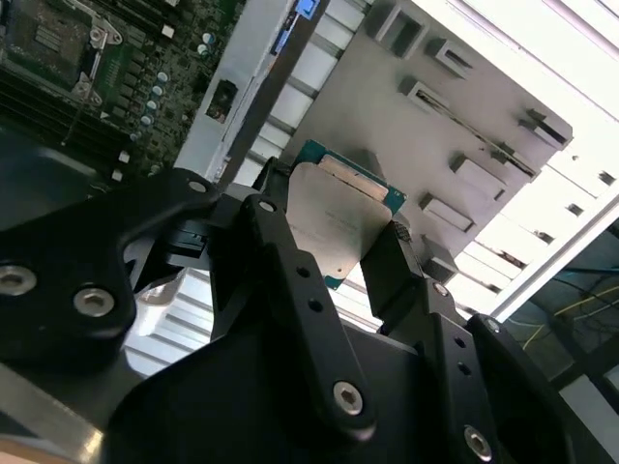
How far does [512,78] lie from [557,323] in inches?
57.94

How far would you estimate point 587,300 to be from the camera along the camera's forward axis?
143.8 cm

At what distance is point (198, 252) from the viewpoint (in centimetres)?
10.8

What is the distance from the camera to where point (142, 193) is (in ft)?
0.308

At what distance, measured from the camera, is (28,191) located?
0.295m

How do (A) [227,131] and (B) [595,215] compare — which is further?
(B) [595,215]

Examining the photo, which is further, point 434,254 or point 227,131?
point 434,254

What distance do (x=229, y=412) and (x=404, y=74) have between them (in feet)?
1.070

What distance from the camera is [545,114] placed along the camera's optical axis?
1.113ft

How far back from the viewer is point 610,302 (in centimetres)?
144.4

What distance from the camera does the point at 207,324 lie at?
0.476 meters

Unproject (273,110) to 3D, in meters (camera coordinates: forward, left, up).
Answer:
(0.350, 0.032, 0.108)

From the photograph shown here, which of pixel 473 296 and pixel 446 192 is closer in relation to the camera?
pixel 446 192

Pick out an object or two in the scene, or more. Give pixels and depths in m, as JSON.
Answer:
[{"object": "cpu", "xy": [338, 217], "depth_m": 0.150}]

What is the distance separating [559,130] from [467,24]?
0.120 m

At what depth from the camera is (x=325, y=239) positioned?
0.154m

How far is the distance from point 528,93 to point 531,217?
13.2 cm

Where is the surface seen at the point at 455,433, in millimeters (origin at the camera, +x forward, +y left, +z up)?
(67, -26, -36)
